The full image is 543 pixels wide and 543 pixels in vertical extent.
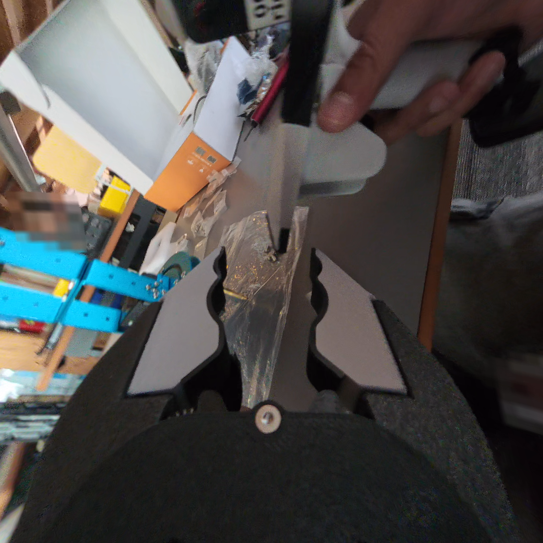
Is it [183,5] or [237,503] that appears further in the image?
[183,5]

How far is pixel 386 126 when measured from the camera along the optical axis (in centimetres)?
14.9

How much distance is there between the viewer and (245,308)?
9.91 inches

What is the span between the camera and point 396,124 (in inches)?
5.64

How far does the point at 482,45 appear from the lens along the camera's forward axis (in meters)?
0.12

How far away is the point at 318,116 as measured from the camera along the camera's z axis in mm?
114

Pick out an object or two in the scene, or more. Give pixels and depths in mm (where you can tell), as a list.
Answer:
- open white box (97, 97): 489 mm
- clear plastic bag (258, 293)

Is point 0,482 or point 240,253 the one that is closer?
point 240,253

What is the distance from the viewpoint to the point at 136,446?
0.05 m

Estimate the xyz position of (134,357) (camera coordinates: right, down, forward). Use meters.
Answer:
(-0.042, 0.026, 0.069)

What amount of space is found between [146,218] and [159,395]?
4.691ft

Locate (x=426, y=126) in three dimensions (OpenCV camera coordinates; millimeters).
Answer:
(98, -91, 143)

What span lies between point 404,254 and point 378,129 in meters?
0.09

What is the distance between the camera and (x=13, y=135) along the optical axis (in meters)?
3.83

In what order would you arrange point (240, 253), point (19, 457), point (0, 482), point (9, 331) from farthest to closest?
point (9, 331), point (19, 457), point (0, 482), point (240, 253)

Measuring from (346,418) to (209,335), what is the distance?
0.05 meters

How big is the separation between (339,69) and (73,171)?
142.9cm

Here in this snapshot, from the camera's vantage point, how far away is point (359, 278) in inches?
6.67
